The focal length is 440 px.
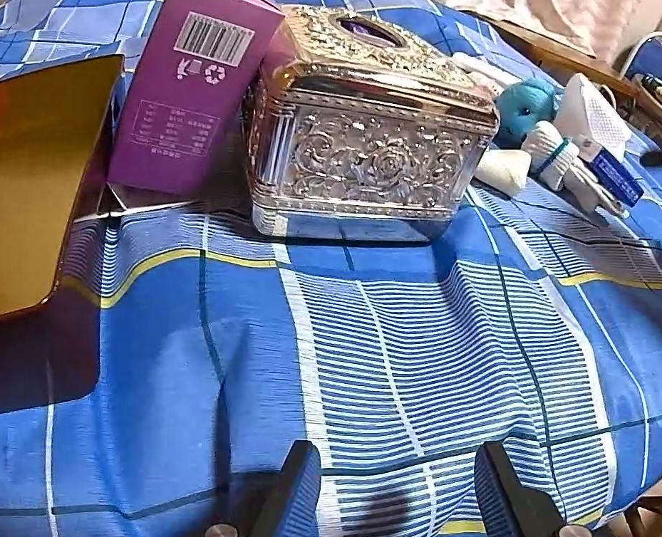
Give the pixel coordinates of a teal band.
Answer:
(555, 152)

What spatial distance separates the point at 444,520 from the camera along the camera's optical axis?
0.138 m

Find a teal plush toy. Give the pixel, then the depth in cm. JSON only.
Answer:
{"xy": [524, 101], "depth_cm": 38.6}

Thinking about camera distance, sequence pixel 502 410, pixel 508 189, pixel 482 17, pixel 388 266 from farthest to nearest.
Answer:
pixel 482 17, pixel 508 189, pixel 388 266, pixel 502 410

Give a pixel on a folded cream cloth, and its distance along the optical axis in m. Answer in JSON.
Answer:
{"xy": [503, 169], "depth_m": 0.328}

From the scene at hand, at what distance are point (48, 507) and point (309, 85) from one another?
0.199 m

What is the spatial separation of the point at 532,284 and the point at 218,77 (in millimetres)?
214

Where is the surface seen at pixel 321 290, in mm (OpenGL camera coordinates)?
(-4, -11, -208)

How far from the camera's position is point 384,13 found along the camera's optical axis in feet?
2.157

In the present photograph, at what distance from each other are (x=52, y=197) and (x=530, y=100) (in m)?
0.417

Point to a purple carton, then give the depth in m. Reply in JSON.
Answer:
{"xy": [193, 80], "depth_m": 0.196}

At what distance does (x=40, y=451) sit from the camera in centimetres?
13.6

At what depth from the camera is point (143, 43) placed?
1.478ft

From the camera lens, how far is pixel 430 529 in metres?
0.134

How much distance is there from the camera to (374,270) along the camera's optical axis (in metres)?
0.237

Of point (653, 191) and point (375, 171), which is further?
point (653, 191)

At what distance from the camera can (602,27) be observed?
1.224 m

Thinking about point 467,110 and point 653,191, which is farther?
point 653,191

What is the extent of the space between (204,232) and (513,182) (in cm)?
23.7

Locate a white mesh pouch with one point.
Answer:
(596, 112)

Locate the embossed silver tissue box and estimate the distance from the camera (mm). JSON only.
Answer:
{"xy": [368, 137], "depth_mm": 201}

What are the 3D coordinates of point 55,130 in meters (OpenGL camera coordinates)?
(-0.234, 0.123, -0.304)

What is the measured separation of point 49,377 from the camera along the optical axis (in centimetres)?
14.1
